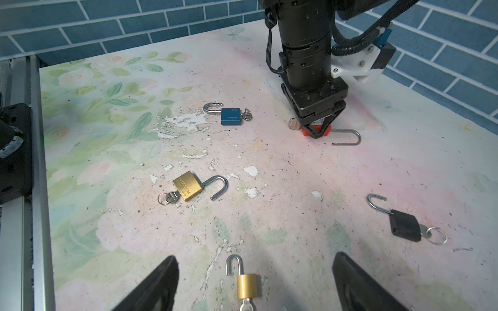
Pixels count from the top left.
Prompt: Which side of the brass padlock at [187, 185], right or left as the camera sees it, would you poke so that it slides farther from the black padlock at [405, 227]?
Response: Right

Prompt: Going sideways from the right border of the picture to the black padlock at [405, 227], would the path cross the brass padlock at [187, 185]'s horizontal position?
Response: No

